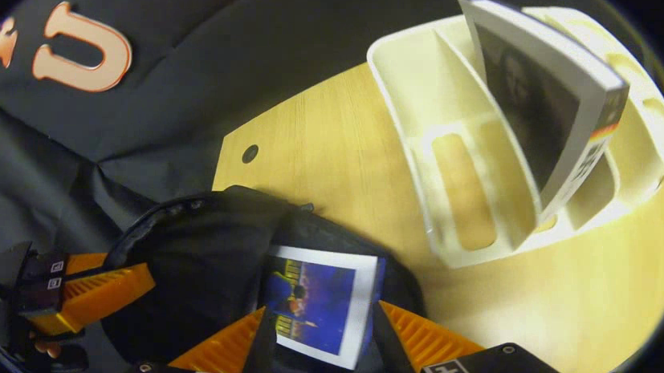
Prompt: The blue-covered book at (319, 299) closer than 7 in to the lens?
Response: No

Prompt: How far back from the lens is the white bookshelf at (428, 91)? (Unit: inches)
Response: The camera is 11.6 in from the white bookshelf at (428, 91).

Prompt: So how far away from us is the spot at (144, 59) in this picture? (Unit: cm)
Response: Looks like 36.4 cm.

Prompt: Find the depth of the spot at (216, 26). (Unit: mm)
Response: It's 348 mm away.

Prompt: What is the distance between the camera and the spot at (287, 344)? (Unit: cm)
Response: That's 29.5 cm.

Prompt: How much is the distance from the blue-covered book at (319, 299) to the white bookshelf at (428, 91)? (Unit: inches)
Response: Estimated: 13.1 in.

